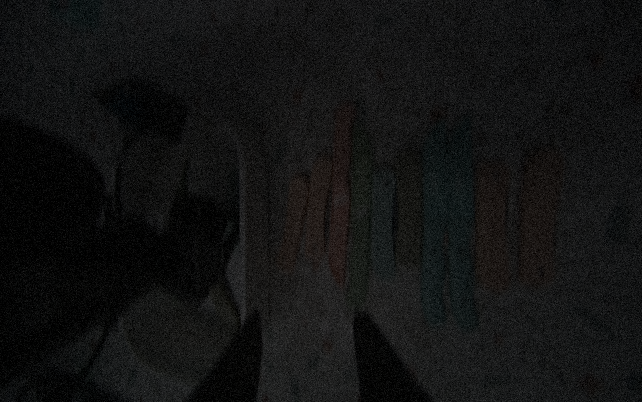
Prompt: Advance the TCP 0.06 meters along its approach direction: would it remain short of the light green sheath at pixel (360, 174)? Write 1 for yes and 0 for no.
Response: 1

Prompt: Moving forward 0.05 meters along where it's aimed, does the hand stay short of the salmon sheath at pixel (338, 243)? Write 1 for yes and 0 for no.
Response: 1

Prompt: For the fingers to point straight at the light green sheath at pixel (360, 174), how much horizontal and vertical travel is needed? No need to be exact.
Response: Right by 0.05 meters, up by 0.01 meters

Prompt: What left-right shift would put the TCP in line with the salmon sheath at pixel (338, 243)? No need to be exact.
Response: Right by 0.03 meters

